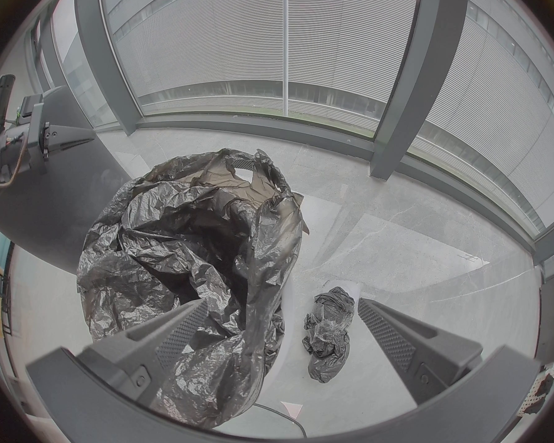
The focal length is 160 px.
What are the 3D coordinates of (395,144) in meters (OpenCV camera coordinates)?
(0.332, -0.217, 0.361)

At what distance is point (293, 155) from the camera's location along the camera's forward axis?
21.31 inches

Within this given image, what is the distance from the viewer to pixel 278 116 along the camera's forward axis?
590 mm

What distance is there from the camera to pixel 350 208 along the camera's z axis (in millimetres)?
424

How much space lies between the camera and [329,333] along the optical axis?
0.221 meters

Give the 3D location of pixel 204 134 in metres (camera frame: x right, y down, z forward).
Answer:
(-0.336, -0.399, 0.649)

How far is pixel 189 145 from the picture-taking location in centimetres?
61.5

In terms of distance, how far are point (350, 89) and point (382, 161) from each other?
266mm

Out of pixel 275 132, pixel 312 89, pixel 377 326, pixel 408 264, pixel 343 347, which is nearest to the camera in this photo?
pixel 377 326

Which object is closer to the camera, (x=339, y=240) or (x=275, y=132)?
(x=339, y=240)

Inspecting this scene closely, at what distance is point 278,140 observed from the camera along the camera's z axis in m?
0.590

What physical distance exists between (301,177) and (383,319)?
465 mm

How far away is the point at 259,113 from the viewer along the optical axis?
0.608 meters

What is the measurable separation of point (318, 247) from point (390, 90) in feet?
1.787

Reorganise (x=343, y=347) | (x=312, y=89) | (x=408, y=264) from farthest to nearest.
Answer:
(x=312, y=89)
(x=408, y=264)
(x=343, y=347)

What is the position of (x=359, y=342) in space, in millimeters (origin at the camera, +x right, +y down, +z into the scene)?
(173, 254, 263)

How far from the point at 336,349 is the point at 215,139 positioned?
787 mm

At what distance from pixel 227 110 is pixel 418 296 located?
38.32 inches

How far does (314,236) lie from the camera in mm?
388

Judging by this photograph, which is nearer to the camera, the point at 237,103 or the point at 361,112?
the point at 361,112

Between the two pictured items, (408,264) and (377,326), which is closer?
(377,326)

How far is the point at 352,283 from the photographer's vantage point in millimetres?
293

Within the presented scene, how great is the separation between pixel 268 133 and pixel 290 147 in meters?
0.114
